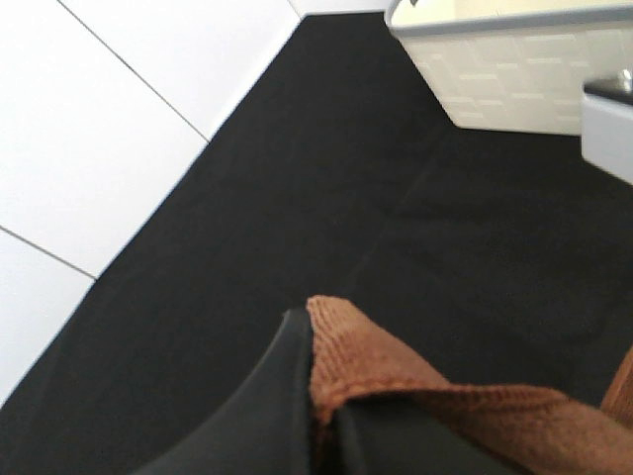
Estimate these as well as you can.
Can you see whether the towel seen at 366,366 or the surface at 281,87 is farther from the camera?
the surface at 281,87

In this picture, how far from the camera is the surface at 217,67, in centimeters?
about 115.9 centimeters

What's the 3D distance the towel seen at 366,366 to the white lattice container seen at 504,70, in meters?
about 0.604 meters

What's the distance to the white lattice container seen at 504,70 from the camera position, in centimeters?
about 60.9 centimeters

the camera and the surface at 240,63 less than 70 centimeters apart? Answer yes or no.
no

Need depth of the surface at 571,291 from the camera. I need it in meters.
about 0.533 meters

